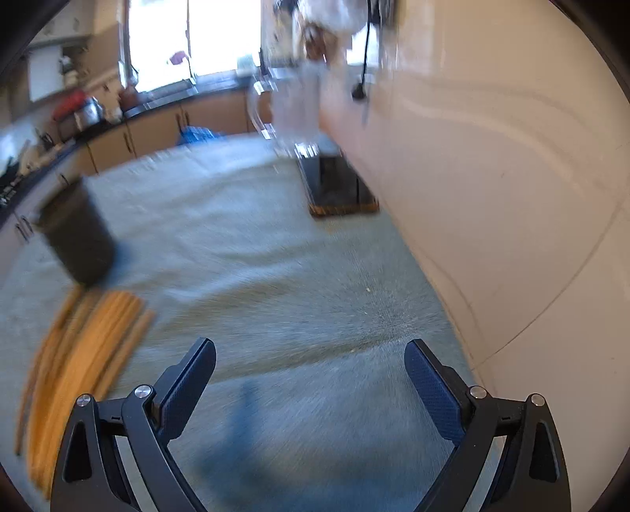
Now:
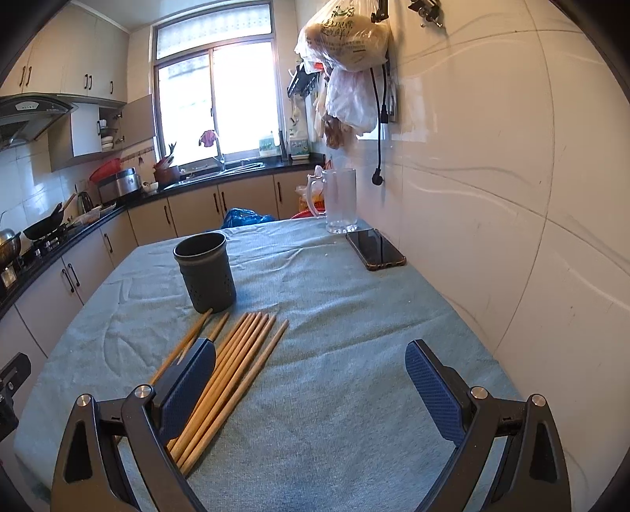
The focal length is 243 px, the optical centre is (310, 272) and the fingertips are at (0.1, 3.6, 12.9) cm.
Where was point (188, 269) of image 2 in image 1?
[45, 233]
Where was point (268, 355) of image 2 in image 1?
[116, 374]
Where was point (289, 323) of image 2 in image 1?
[156, 316]
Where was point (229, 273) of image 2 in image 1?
[101, 233]
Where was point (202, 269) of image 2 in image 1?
[58, 234]
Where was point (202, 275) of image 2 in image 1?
[62, 241]
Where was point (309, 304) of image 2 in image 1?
[196, 279]
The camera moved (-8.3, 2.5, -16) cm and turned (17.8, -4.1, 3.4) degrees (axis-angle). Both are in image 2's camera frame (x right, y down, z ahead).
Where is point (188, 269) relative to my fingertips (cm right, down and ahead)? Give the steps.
In image 1: (45, 233)
Lens distortion: too large to triangulate
Depth: about 29.9 cm
Right of the camera: about -16.5 cm
Down from the camera: about -0.4 cm
Offset = (right, down, depth) - fingertips = (-16.5, -0.4, 29.9) - (0.1, 3.6, 12.9) = (-16.6, -4.0, 17.0) cm
Would the fingertips close on that exact spot? no
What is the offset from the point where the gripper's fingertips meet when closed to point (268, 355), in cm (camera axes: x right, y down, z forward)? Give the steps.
In image 1: (116, 374)
Lens distortion: too large to triangulate
Depth: about 26.9 cm
Right of the camera: about -4.9 cm
Down from the camera: about 9.8 cm
Offset = (right, down, depth) - fingertips = (-4.9, 9.8, 26.9) - (0.1, 3.6, 12.9) = (-5.0, 6.2, 14.0) cm
Would the fingertips close on that exact spot? no
